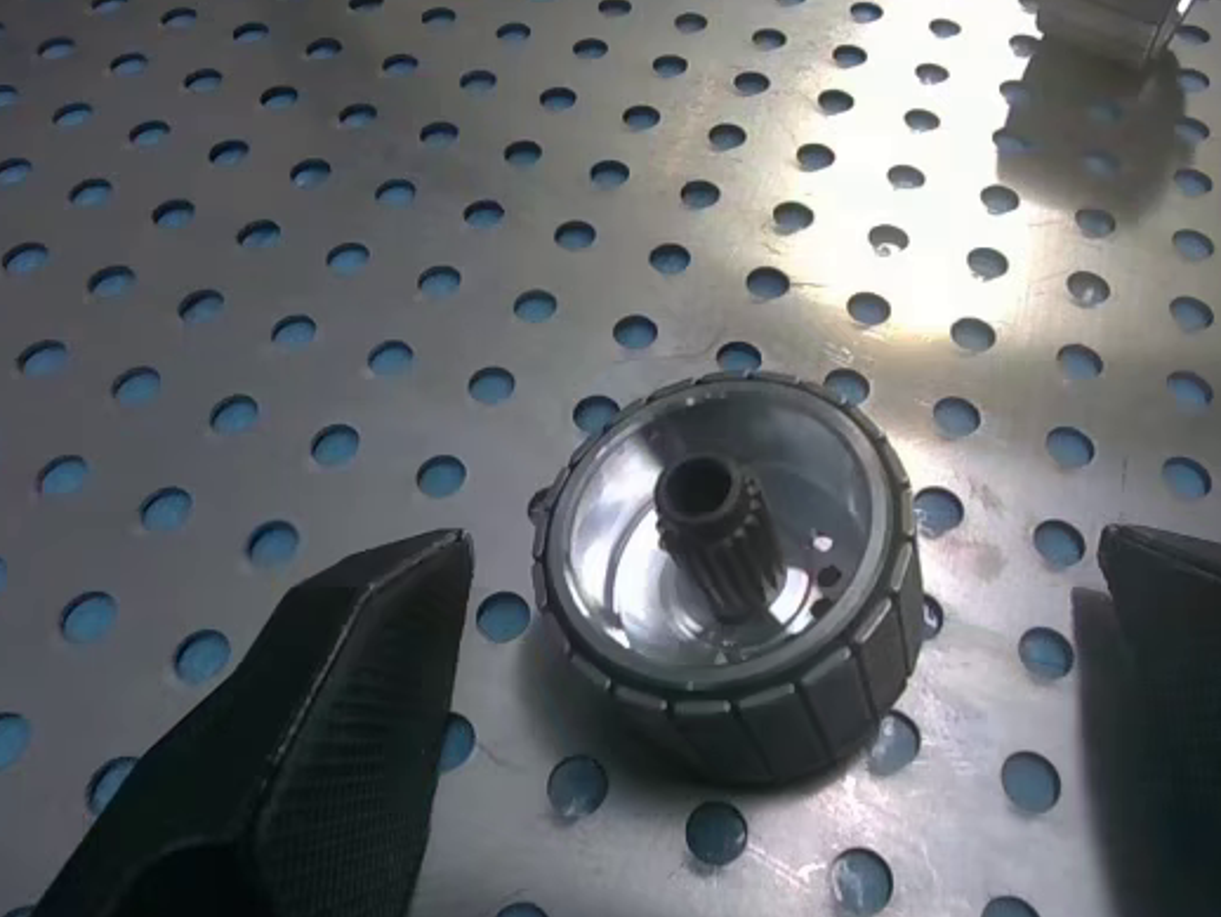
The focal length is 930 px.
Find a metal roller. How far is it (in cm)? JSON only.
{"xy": [729, 571], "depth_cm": 8.1}
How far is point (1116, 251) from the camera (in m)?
0.140
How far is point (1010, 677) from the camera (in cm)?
10.2
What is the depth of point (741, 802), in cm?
9.5
